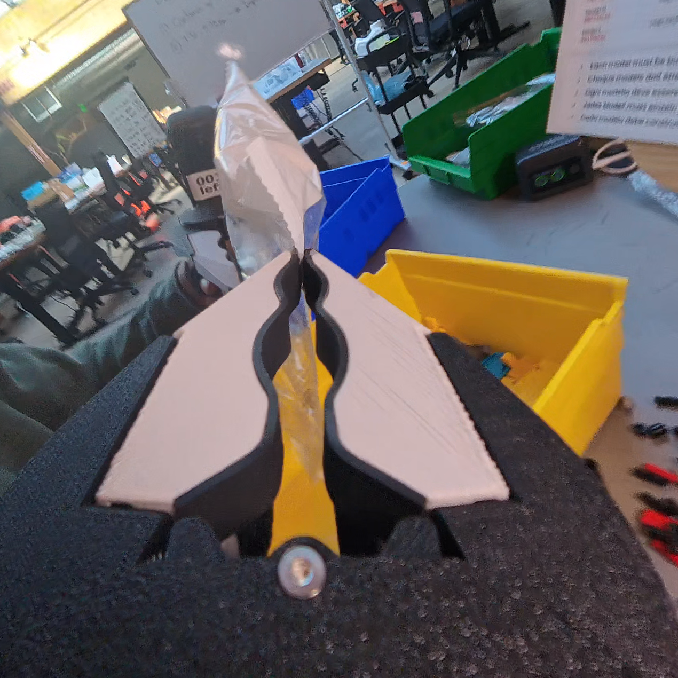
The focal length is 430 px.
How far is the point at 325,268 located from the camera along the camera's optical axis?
11.9cm

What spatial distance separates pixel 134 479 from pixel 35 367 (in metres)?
0.472

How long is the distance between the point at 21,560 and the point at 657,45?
316 millimetres

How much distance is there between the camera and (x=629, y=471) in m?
0.299

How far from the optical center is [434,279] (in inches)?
15.65

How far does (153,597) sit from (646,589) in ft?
0.199

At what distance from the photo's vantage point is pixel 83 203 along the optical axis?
3.410 meters

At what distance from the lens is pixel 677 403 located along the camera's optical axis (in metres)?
0.310

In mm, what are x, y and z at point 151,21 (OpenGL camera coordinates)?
(-944, 1585, -1893)

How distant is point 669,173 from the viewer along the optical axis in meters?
0.238

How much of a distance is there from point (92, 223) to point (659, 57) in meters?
4.263

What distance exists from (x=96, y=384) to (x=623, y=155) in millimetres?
656

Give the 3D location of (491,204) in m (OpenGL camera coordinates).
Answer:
(0.201, 0.190, -0.590)

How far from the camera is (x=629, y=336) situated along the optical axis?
36.2 cm

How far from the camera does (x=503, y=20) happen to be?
4.078m

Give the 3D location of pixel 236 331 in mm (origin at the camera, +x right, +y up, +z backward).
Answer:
(-24, 3, -96)

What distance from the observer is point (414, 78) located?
236.7 cm
